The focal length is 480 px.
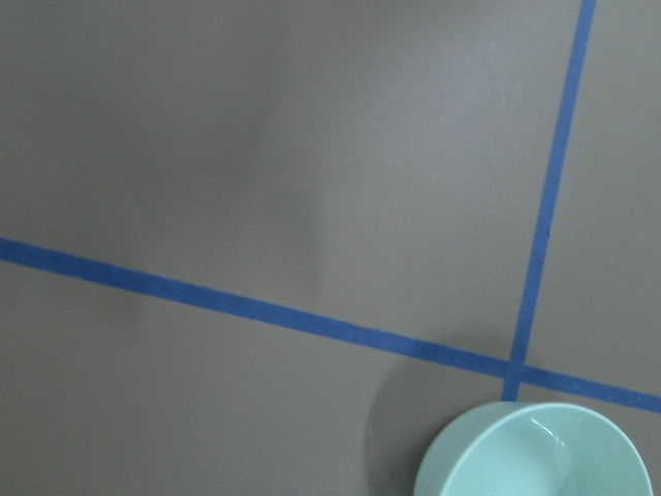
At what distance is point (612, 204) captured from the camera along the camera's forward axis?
292mm

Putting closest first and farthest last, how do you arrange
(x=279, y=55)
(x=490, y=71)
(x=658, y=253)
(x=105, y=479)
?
(x=105, y=479), (x=279, y=55), (x=490, y=71), (x=658, y=253)

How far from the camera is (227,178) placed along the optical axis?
23.9 cm

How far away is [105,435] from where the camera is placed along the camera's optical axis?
0.729 ft

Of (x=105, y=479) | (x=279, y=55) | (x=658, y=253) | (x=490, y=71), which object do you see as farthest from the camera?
(x=658, y=253)

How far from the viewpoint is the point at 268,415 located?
9.43 inches

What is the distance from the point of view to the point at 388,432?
0.254m

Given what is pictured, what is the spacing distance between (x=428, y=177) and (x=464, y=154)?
0.085 feet

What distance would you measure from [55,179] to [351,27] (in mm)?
167

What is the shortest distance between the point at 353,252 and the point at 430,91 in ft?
0.328

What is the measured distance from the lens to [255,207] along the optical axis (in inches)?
9.50

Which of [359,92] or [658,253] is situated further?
[658,253]

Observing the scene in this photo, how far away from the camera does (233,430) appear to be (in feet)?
0.773

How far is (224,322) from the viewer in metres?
0.236

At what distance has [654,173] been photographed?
29.9cm

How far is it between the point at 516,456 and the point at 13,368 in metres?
0.259

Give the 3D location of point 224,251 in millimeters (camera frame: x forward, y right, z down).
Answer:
(237, -52, 1)

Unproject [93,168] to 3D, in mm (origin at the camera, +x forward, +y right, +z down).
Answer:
(225, -111, -38)

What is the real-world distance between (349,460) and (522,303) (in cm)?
13.0

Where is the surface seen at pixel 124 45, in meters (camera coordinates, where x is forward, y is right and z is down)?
(0.229, -0.099, -0.098)

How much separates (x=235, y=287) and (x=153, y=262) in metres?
0.041

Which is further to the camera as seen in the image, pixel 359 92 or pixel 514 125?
pixel 514 125
